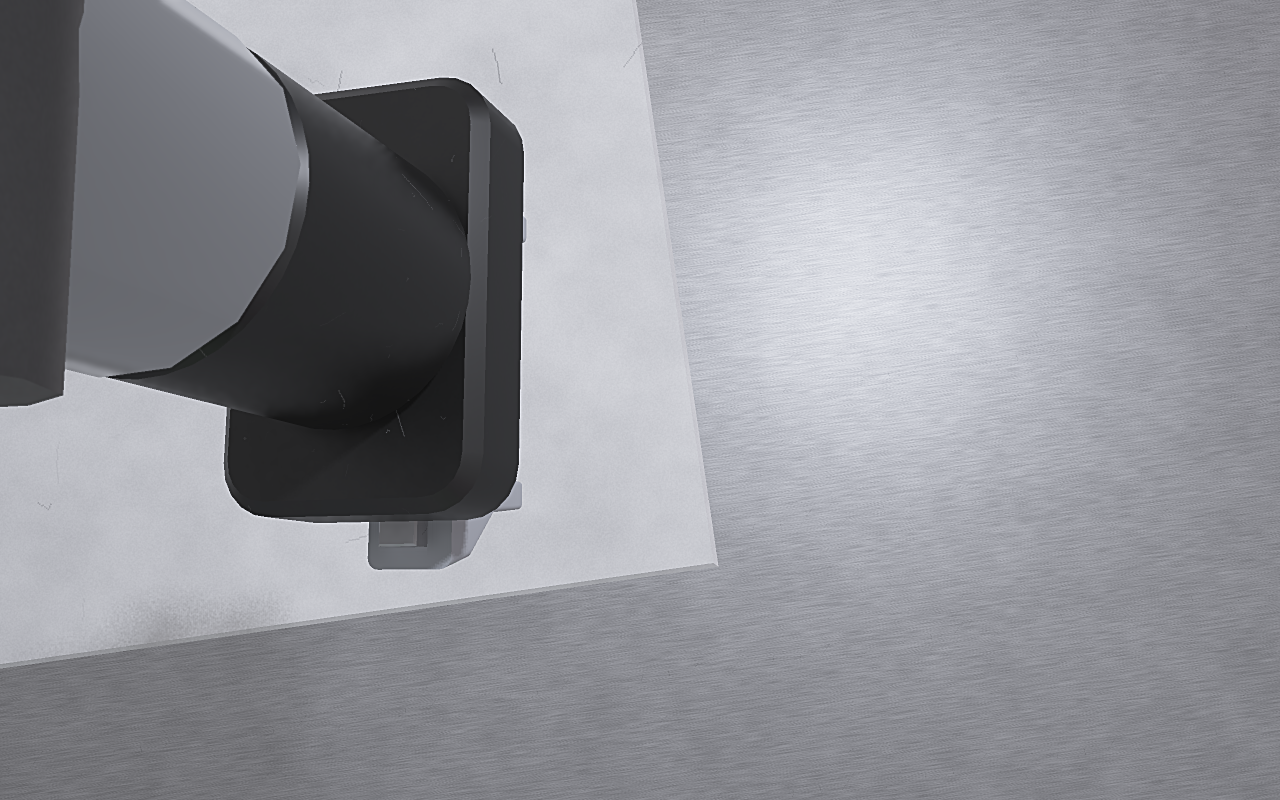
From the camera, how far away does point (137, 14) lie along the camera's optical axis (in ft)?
0.518

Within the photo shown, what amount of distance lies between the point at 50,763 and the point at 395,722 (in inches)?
15.38

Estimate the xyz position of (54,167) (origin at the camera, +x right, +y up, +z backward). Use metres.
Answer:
(-0.063, 0.025, -0.135)

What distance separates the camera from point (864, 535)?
1.442 meters

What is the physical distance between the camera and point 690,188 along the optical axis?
1.482m

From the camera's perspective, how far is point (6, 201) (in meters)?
0.124

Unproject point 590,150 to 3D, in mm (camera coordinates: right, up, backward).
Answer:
(-22, 110, -557)

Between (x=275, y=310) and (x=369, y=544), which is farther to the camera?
(x=369, y=544)

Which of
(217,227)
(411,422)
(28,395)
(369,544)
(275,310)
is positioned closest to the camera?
(28,395)

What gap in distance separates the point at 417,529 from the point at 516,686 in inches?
47.08

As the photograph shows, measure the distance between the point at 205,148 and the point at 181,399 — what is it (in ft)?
1.332

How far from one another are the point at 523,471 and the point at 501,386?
290 mm

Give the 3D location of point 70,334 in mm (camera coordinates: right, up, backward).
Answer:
(-76, 9, -169)

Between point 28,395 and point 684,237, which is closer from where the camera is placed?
point 28,395

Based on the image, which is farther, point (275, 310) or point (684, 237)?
point (684, 237)

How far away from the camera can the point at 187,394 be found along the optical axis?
0.209 metres

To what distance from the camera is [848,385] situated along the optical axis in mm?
1459

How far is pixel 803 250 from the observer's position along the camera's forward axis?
1474 mm

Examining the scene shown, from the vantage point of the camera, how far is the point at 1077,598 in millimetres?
1434

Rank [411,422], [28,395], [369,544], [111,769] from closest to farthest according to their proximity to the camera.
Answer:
1. [28,395]
2. [411,422]
3. [369,544]
4. [111,769]

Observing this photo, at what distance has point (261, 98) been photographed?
183 mm

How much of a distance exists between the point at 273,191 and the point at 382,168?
0.126 feet
